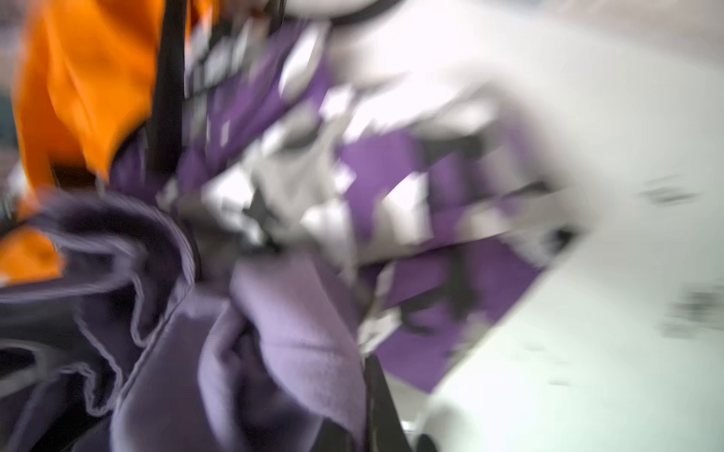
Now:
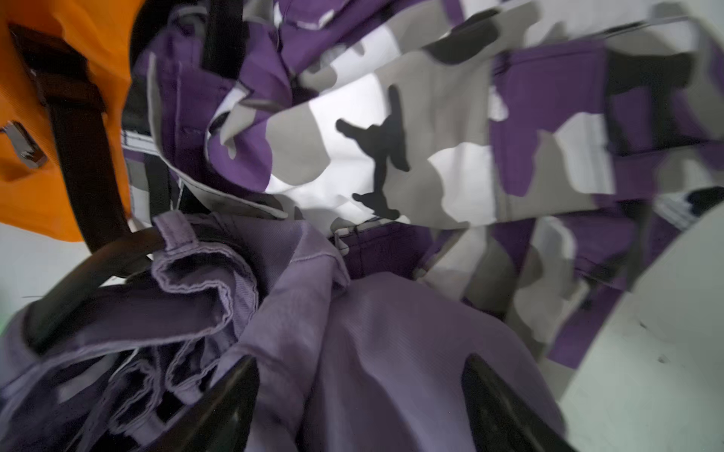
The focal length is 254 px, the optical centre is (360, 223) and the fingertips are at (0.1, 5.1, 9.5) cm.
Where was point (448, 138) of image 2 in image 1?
[310, 200]
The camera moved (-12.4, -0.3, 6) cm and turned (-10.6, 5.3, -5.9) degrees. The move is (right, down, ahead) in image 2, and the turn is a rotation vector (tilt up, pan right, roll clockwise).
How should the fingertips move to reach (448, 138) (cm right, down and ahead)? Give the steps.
Same point in image 1: (310, 200)
Lens distortion: small
With the camera's turn undone = (310, 200) rotated by (10.6, -5.3, 5.9) degrees = (288, 143)
Disparity in x = 288 - 448 = -160 px
Pixels from centre = 288 - 360 = -72 px
Depth = (focal length * move right - pixels from centre * move ahead) / disparity = (254 * (-12.4) - (-72) * 6) / (-160) = (-3149.6 - (-432)) / (-160) = -2717.6 / (-160) = 17.0 cm
Right of the camera: about 5.9 cm
Down from the camera: about -5.3 cm
From the fingertips = (right, down, depth) - fingertips = (5.9, -5.3, 17.0) - (0.1, 5.1, 9.5) = (5.8, -10.4, 7.5) cm
Between the fingers? no
